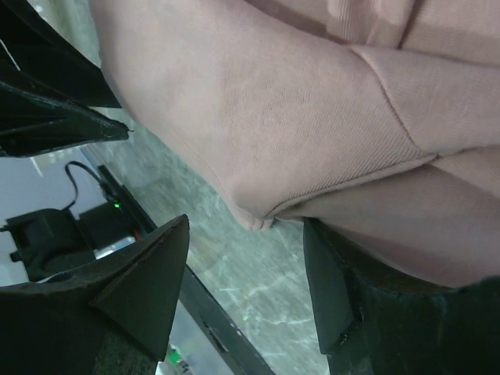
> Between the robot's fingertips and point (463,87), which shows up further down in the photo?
The robot's fingertips are further down in the photo.
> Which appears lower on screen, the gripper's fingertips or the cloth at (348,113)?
The gripper's fingertips are lower in the picture.
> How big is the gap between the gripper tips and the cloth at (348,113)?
Around 79 mm, I'd say.
